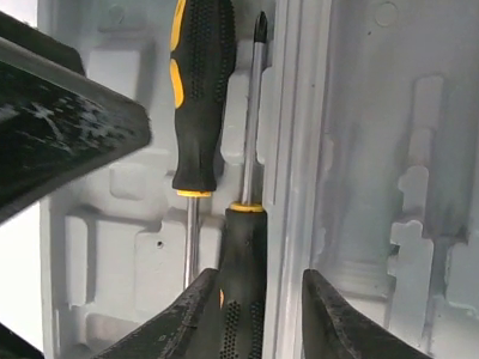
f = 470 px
Cropping away the half of the image without the part of the grey hinged plastic tool case seen at (452,141), which half would be kept, right or left?
Right

Pulling the grey hinged plastic tool case seen at (452,141) toward the side edge of the photo it's closest to: left or right?
Right

